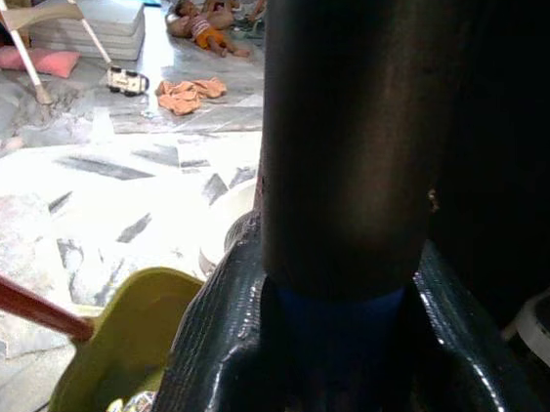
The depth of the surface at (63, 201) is 126 cm.
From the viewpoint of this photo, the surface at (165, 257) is 112 cm away.
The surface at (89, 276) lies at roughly 104 cm from the camera.
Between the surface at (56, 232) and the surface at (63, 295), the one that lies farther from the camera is the surface at (56, 232).
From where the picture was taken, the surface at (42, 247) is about 110 cm away.
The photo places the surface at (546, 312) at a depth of 61 cm.
